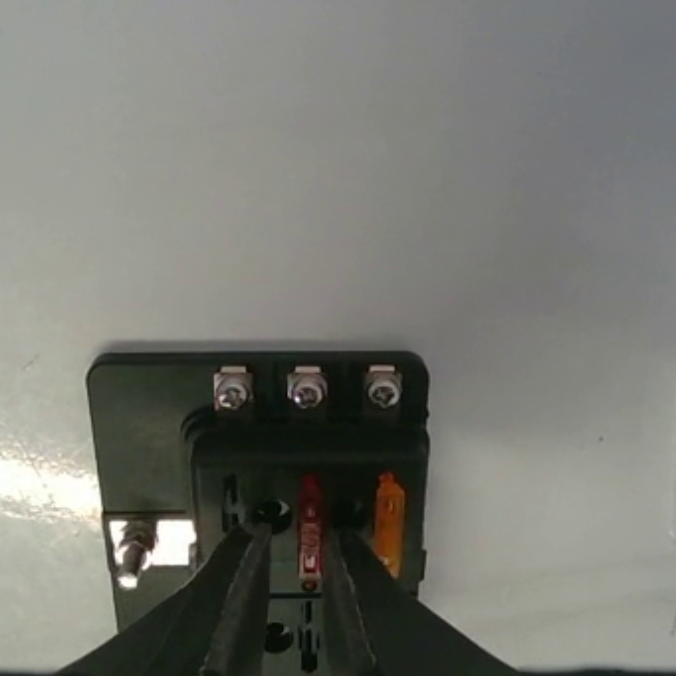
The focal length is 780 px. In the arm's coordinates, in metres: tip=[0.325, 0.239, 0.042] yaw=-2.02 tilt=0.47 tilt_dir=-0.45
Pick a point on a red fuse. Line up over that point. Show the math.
Red fuse: pixel (310, 488)
Where the gripper would land: (280, 521)
Offset right in the picture ≈ 0.005 m
Offset up in the picture ≈ 0.008 m
Picture right, in the arm's axes = (cos(yaw), sin(yaw)) = (cos(-2.02), sin(-2.02)) = (-0.434, -0.901)
Picture up, in the arm's axes = (-sin(yaw), cos(yaw)) = (0.901, -0.434)
Move = offset right × picture right + offset up × picture up = 0.005 × (-0.434, -0.901) + 0.008 × (0.901, -0.434) = (0.005, -0.008) m
Goal = tip + move = (0.325, 0.239) + (0.005, -0.008) = (0.330, 0.231) m
Length of the move = √(0.005² + (-0.008)²) = 0.009 m
Lined up to begin with (within 0.02 m)? 0.009 < 0.02, so yes
